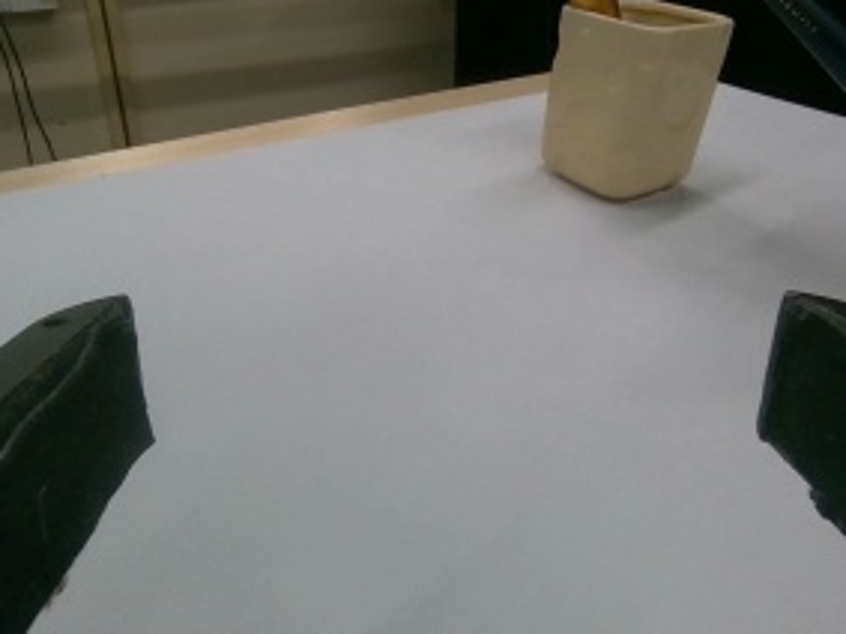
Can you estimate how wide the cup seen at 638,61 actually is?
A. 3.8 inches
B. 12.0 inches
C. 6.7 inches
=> A
